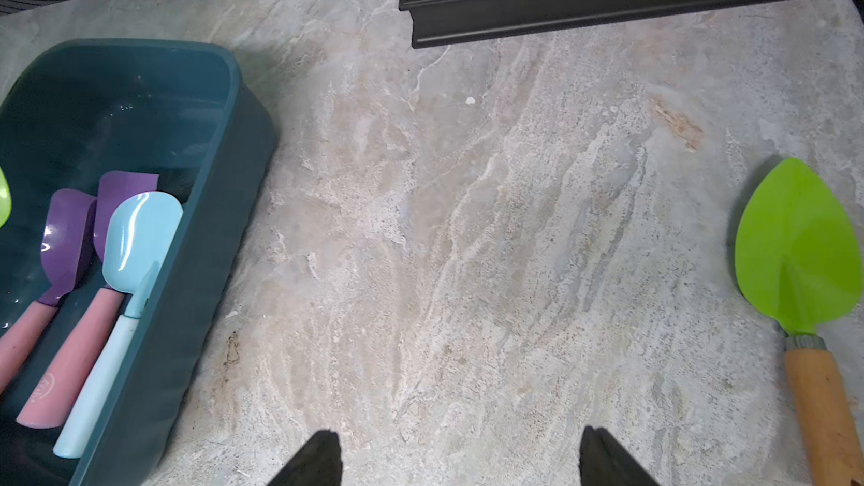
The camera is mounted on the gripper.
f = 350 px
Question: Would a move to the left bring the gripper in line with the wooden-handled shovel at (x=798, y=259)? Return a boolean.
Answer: false

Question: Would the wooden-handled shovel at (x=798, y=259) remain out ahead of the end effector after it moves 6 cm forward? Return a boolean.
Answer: true

